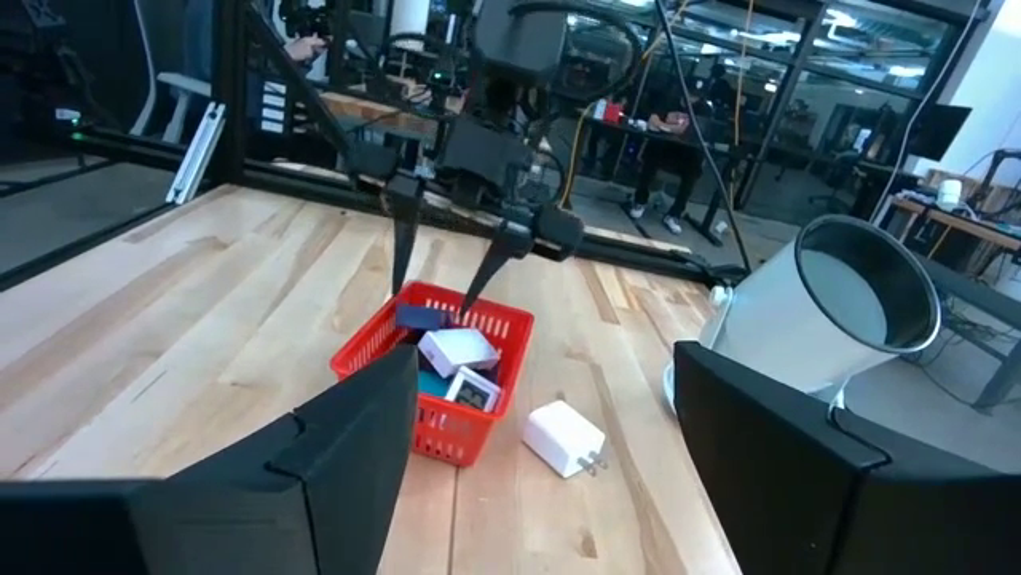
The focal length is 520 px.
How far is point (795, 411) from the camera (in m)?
0.073
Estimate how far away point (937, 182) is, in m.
3.165
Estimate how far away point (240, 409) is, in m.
0.342
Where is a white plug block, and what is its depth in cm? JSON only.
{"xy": [565, 440], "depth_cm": 35.1}
